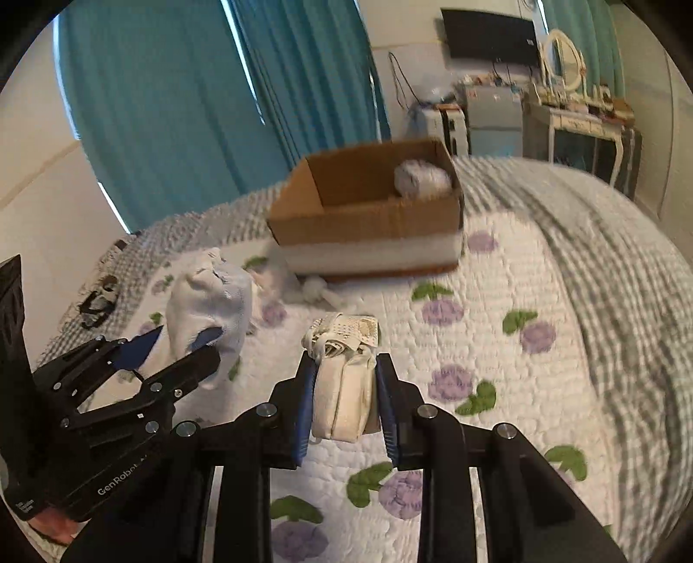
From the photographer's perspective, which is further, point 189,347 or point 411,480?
point 411,480

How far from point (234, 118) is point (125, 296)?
1431mm

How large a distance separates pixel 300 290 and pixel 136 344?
0.789 ft

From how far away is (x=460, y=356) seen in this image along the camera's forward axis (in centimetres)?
24.8

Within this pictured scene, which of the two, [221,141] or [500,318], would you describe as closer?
[500,318]

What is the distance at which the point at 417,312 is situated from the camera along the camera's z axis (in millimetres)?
291

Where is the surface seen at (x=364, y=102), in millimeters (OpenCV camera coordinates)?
(137, -1435, 1663)

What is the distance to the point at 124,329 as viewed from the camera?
43.0 cm

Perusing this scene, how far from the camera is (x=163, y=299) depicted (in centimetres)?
45.0

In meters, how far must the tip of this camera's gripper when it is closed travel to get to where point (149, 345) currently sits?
0.135

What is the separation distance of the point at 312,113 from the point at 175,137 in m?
1.179

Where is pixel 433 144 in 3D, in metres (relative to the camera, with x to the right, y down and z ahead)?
(0.132, -0.223, 0.348)

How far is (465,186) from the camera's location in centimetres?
43.5

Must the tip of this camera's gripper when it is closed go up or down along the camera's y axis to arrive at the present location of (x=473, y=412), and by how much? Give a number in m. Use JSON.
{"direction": "down", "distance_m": 0.074}

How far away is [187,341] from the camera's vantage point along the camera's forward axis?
128mm

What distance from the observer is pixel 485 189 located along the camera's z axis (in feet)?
1.383

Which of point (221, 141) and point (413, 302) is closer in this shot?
point (413, 302)

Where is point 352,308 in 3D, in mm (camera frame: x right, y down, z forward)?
(7, 20, 318)

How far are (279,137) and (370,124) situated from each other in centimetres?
74.7

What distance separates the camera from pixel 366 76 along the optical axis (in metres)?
1.519

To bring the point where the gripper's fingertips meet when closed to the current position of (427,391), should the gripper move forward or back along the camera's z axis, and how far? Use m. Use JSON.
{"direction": "forward", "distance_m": 0.101}

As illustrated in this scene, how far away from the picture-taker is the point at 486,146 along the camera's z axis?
135.0 centimetres

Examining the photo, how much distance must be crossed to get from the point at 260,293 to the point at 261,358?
84 mm

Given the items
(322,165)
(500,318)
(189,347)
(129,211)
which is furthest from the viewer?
(129,211)

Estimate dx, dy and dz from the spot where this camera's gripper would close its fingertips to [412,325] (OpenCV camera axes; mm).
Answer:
(71, 1, 153)

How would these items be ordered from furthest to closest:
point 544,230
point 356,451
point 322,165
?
point 322,165 > point 544,230 > point 356,451

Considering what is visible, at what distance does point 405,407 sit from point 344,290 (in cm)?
26.2
